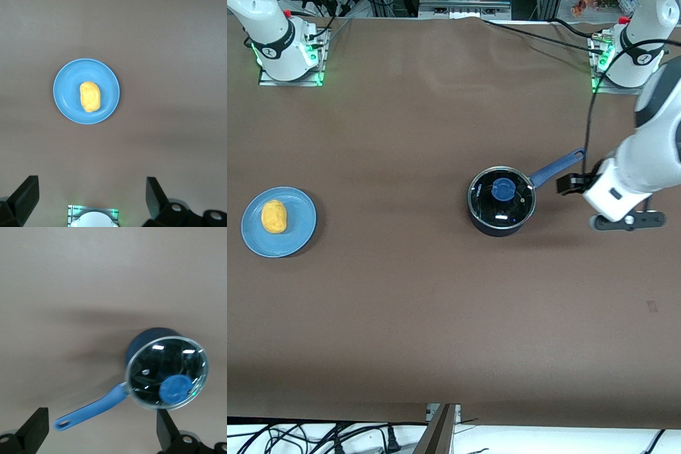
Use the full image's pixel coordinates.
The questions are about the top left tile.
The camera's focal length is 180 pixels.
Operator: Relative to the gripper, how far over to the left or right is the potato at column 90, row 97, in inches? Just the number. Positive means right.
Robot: -1.3
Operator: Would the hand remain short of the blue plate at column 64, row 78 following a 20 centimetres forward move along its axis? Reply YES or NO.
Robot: YES
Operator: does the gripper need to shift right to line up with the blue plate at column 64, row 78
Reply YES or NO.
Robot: NO
